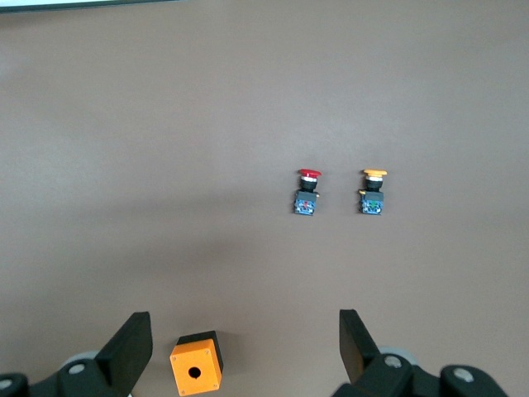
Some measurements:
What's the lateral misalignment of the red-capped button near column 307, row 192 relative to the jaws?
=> right: 8.5 cm
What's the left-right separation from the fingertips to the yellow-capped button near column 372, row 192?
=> right: 19.8 cm
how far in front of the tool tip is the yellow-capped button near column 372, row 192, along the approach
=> 39.2 cm
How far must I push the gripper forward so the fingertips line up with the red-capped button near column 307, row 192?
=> 39.5 cm
